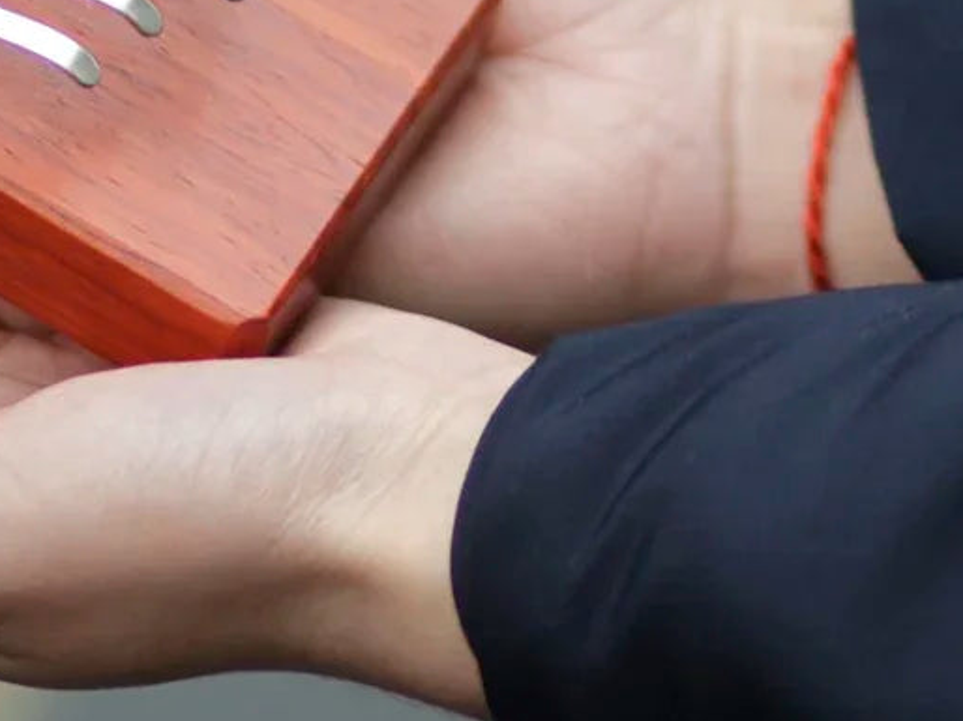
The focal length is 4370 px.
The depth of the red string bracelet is 581 millimeters.
